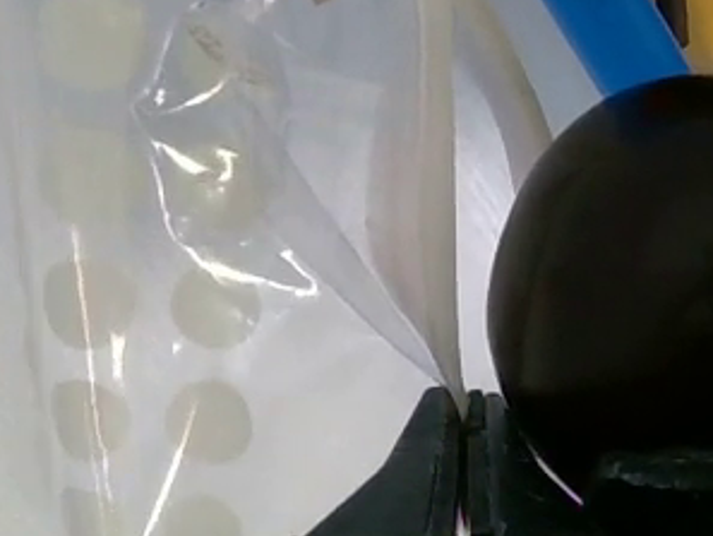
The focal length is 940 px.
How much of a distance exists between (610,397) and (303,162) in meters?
0.20

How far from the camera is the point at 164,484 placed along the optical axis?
339 mm

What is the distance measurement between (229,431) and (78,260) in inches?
3.08

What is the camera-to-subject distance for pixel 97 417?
0.33 m

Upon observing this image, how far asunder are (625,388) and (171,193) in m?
0.22

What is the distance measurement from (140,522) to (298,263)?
0.364 feet

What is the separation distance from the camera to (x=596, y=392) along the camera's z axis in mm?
115

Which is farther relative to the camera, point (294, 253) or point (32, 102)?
point (294, 253)

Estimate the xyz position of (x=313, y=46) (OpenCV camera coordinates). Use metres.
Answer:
(-0.012, -0.067, 0.291)

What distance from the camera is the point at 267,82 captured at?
29.6cm

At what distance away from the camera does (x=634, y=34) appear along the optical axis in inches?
7.04

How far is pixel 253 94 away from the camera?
11.71 inches

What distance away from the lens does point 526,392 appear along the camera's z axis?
0.12 meters

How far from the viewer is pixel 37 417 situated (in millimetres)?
325

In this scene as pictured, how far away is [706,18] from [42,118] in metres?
0.20

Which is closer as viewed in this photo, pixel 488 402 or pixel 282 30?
pixel 488 402

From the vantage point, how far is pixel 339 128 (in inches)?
11.66

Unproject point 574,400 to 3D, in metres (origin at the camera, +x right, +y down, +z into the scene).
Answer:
(0.028, 0.017, 0.118)

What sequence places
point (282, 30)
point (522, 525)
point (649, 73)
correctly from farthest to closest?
1. point (282, 30)
2. point (649, 73)
3. point (522, 525)

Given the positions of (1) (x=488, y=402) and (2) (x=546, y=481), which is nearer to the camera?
(2) (x=546, y=481)

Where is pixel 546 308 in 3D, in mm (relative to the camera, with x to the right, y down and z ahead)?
(25, 5, 120)

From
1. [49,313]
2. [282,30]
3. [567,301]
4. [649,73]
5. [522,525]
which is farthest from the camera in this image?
[49,313]
